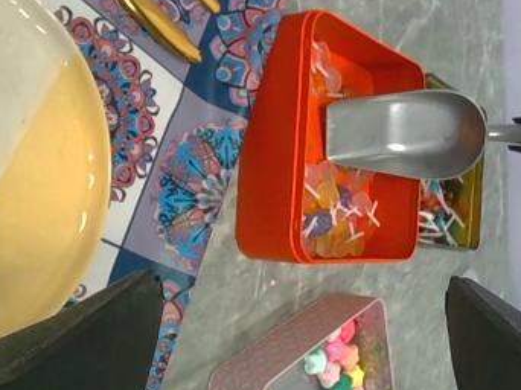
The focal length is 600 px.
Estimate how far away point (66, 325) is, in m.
0.104
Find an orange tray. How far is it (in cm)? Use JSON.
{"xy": [287, 127], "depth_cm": 41.3}
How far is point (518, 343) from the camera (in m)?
0.099
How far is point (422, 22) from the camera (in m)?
0.682
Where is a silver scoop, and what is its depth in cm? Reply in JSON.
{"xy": [422, 134], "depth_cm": 51.1}
